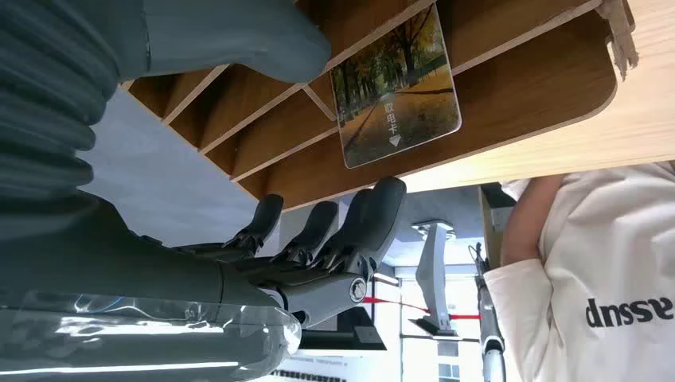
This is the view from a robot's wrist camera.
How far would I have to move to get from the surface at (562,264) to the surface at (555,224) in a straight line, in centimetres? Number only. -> 8.8
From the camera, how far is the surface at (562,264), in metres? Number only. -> 0.708
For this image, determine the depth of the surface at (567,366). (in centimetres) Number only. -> 65.9
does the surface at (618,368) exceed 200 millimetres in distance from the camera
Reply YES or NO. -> YES.
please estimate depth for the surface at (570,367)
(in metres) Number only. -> 0.655
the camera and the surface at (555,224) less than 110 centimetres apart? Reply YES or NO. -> YES.
